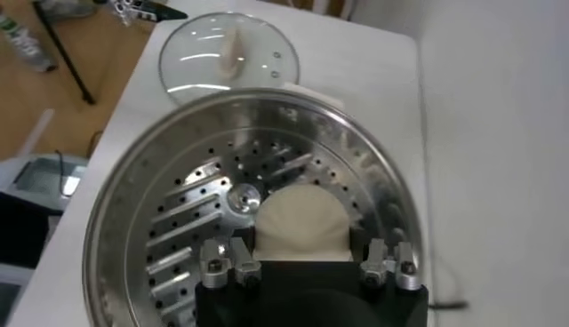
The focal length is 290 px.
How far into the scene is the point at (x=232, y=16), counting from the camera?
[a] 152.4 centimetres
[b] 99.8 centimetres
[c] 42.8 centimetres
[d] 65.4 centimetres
[d] 65.4 centimetres
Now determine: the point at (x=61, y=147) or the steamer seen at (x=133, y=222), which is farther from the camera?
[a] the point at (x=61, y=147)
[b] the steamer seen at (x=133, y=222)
[a] the point at (x=61, y=147)
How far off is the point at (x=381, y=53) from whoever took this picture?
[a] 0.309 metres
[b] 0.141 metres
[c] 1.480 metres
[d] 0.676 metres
[d] 0.676 metres
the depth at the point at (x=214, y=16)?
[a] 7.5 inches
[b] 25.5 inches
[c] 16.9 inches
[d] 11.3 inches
[b] 25.5 inches
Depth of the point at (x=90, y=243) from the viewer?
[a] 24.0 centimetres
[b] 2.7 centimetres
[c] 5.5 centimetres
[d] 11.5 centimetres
[a] 24.0 centimetres
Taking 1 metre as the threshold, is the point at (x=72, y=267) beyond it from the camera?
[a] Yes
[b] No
[b] No
